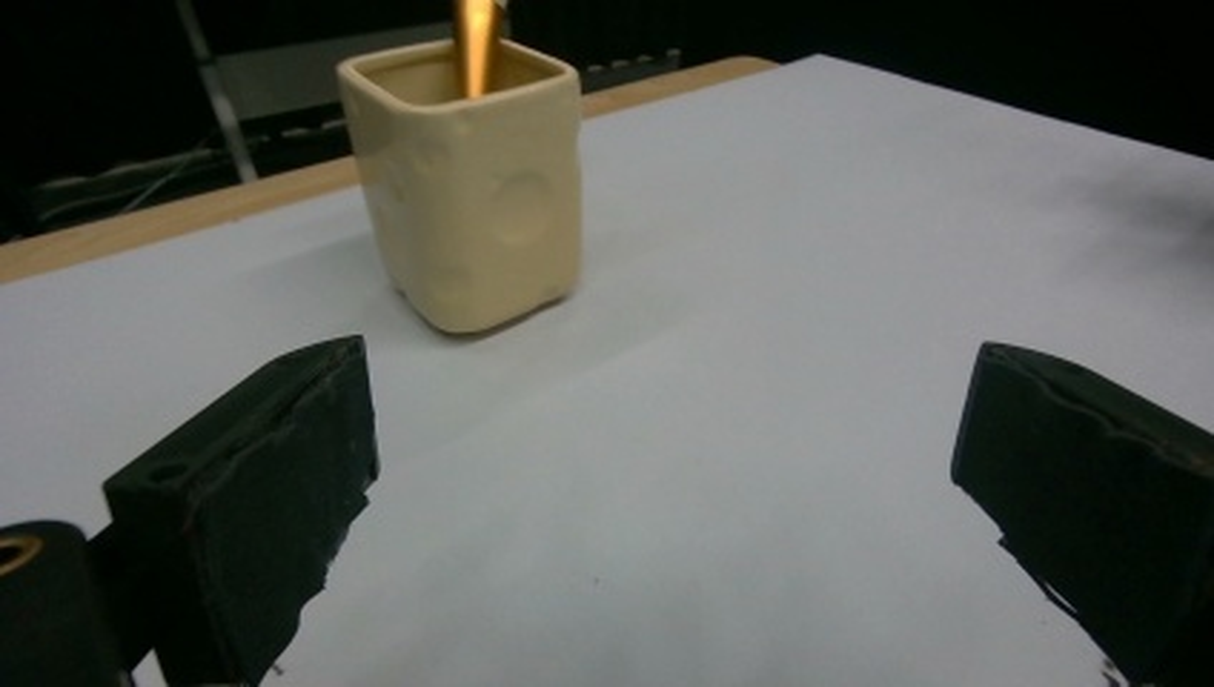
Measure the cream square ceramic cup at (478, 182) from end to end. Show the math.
Real size ~ 13.4 cm
Endpoints: (450, 41), (506, 321)
Size in the image = sqrt((506 - 450)**2 + (321 - 41)**2) = 286 px
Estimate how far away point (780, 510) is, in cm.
22.8
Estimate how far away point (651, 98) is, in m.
0.610
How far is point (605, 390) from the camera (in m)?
0.274
